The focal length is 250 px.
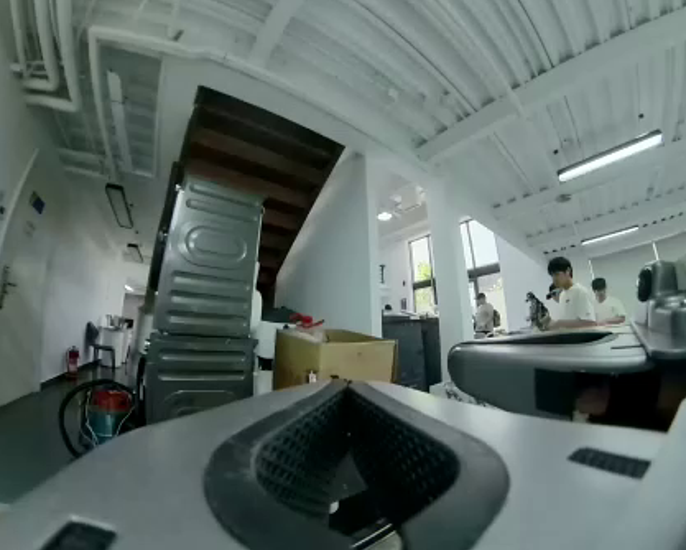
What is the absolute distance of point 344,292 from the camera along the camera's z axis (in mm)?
1983

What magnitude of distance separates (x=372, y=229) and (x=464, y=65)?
1.449 meters

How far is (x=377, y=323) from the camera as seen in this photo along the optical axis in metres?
1.723

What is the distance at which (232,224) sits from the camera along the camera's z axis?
127.7 centimetres

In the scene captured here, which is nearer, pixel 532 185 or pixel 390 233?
pixel 532 185

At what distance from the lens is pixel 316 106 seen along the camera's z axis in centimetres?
149.6

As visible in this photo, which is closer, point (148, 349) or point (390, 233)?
point (148, 349)

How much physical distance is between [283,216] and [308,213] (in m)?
0.260

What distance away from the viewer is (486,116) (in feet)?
5.394

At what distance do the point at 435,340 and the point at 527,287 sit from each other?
12.497ft

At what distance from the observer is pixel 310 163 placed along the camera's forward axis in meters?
2.180

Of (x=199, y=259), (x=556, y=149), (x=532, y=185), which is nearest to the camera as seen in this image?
(x=199, y=259)

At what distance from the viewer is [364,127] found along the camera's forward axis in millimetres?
1722

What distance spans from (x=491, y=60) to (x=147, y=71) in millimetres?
2402

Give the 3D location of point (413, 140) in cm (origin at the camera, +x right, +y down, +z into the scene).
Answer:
(68.3, -129.5, 215.5)

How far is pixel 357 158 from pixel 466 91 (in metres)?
1.088

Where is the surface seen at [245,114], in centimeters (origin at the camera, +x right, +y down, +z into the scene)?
(-75.2, -122.0, 162.1)

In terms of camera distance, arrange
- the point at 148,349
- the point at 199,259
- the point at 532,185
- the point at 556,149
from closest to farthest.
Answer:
1. the point at 148,349
2. the point at 199,259
3. the point at 556,149
4. the point at 532,185

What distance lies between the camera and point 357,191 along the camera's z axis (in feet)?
6.696

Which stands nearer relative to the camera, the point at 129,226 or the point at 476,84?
the point at 476,84

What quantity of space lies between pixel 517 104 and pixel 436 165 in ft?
3.382

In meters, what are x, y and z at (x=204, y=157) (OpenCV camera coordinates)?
(-1.143, -0.955, 1.769)

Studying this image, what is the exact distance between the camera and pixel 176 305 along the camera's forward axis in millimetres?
1044
